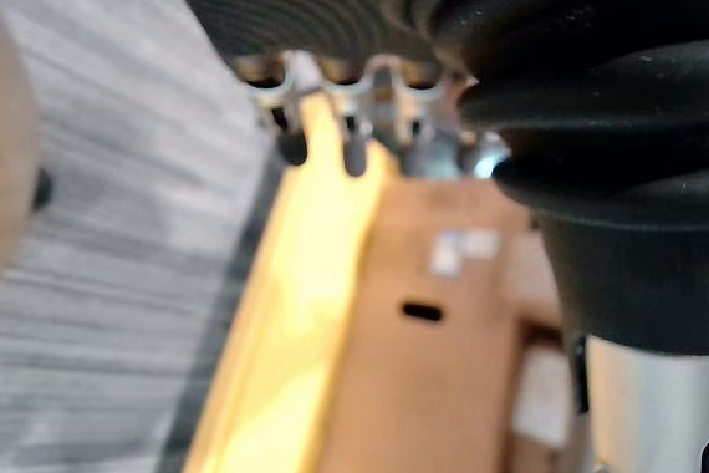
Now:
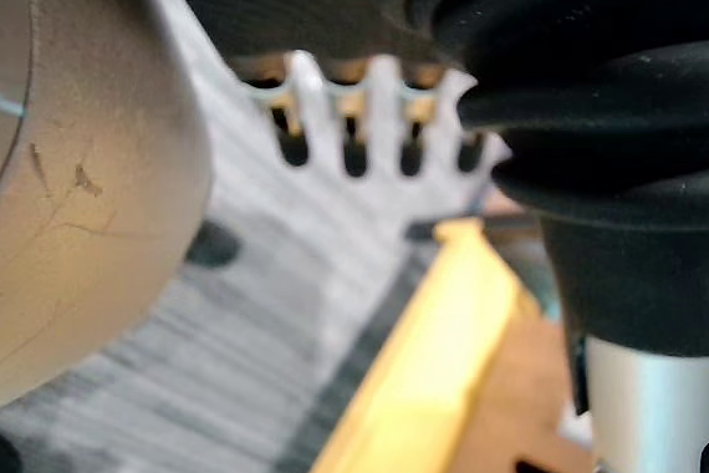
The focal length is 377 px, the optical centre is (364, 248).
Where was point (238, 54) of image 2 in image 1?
on the gripper
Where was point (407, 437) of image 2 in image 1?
[304, 314]
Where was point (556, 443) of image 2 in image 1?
[429, 279]
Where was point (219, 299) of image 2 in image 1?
[58, 239]
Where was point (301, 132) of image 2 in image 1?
on the gripper
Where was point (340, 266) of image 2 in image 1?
[198, 171]
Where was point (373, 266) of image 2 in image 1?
[238, 163]
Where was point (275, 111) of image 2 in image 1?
on the gripper
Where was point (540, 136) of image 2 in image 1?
on the gripper
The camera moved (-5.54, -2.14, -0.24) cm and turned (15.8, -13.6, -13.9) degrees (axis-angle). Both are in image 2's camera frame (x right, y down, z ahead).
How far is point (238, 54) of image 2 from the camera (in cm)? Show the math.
Same point in image 1: it moves with the camera, so can't triangulate
Estimated depth: about 9.7 cm
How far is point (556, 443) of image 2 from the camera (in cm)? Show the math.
Same point in image 1: (429, 279)
Lens distortion: small
With the camera's turn undone = (429, 279) rotated by (-15.8, 13.6, 13.9) degrees = (510, 424)
Shift in x = 510 - 556 = -46 px
Pixels from centre = 510 - 364 = 146 px
Depth = (focal length * move right - pixels from centre * move ahead) / shift = (377 * (-5.54) - 146 * (-0.24)) / (-46) = (-2088.58 - (-35.04)) / (-46) = -2053.54 / (-46) = 44.6 cm
